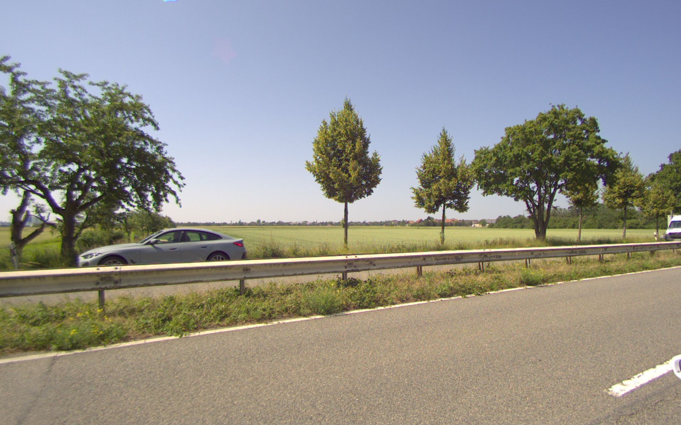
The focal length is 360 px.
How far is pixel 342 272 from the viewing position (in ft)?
23.0

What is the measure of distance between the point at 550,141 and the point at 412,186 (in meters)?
12.7

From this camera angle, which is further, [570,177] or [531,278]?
[570,177]

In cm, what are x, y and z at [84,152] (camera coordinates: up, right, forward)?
(262, -1156, 1630)

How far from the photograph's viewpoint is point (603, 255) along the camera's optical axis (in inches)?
520

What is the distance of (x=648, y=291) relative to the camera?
7.52 metres

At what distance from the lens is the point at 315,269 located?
665 centimetres

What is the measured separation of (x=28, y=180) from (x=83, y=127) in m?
3.12

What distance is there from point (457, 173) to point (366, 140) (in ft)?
27.1

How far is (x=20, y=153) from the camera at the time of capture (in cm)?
1412

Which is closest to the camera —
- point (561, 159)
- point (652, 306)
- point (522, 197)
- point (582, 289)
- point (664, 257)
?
point (652, 306)

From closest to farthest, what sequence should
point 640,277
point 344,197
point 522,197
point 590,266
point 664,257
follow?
point 640,277, point 590,266, point 664,257, point 344,197, point 522,197

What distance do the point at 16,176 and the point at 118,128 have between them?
173 inches

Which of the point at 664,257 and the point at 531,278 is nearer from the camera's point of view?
the point at 531,278

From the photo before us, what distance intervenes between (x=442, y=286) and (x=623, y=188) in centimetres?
5087

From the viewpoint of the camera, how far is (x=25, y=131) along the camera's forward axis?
45.8ft

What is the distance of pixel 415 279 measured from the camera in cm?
757

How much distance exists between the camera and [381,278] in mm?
7546

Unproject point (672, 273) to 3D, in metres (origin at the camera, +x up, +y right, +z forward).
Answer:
(-1.66, 9.37, 10.04)

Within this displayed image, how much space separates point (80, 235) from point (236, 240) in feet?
98.5

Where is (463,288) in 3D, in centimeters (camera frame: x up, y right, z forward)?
(-149, 252, 730)

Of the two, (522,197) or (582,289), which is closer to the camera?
(582,289)

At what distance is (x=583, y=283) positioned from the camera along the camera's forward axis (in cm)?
837
